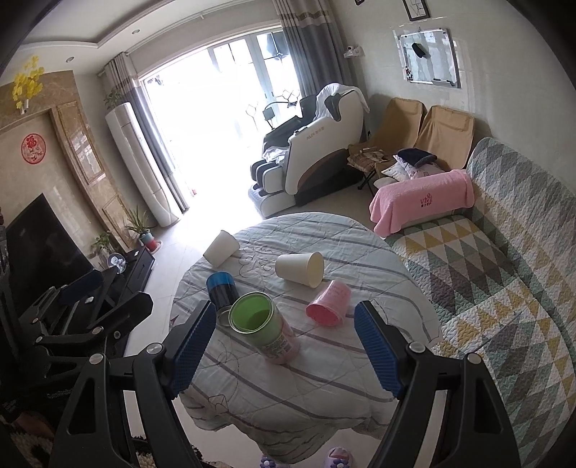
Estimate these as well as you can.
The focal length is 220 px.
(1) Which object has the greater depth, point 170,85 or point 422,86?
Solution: That's point 170,85.
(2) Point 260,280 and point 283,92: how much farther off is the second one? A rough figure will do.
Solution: About 6ft further away.
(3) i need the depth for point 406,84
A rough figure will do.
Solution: Estimated at 4ft.
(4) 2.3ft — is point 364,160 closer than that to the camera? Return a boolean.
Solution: False
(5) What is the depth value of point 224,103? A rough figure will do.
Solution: It's 8ft away.
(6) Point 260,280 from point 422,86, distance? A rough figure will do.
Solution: roughly 6ft
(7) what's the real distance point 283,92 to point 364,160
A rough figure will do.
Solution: Approximately 5ft.
